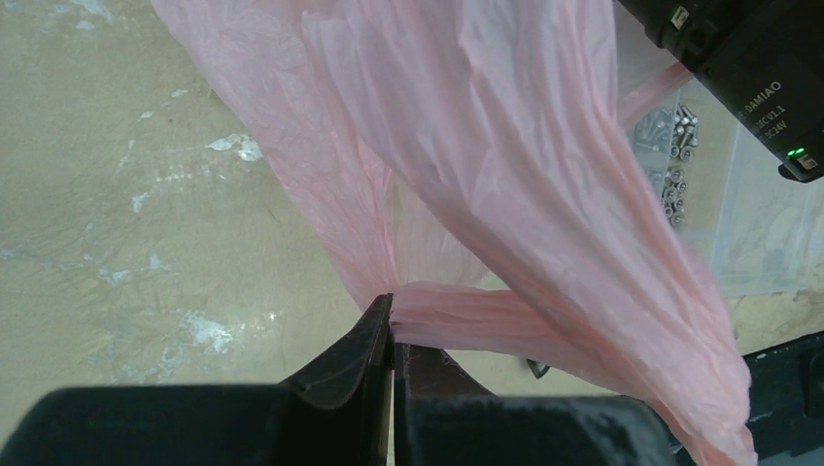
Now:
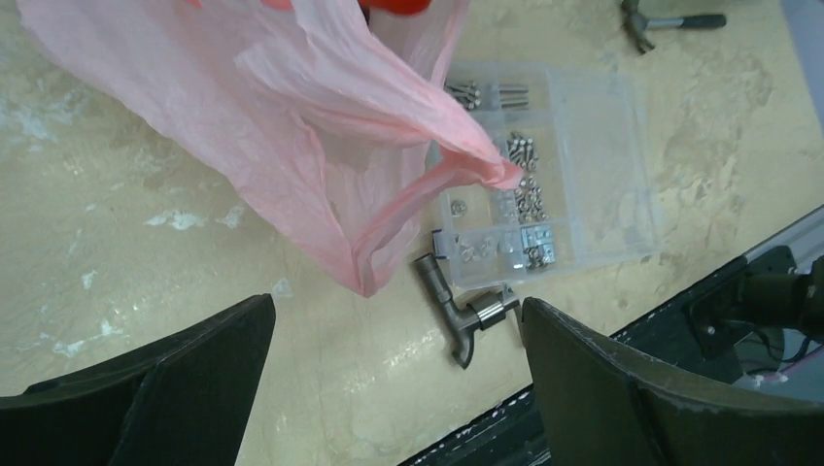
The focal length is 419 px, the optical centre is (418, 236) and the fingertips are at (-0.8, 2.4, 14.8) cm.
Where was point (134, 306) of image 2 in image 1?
[186, 241]
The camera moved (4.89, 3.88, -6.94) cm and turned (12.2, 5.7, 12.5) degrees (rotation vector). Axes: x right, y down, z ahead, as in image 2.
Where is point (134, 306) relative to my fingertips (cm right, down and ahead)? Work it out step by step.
Match in image 1: (186, 241)
Lens distortion: small
With the camera's turn undone = (186, 241) rotated by (-12.2, -5.7, -12.5) degrees = (135, 396)
Shift in y = 396 - 306 = 90 px
Pixels from centre = 396 - 236 = 160 px
Depth = (focal length * move down - pixels from centre * move ahead) / shift = (419 * 3.88 - 160 * (-6.94)) / 90 = (1625.72 - (-1110.4)) / 90 = 2736.12 / 90 = 30.4 cm
Right of the camera ~ -20.9 cm
Down from the camera ~ 5.1 cm
From the fingertips = (right, down, depth) - fingertips = (-20.9, 5.1, 30.4) - (-0.8, 2.4, 14.8) = (-20.1, 2.7, 15.6) cm
Between the fingers? no
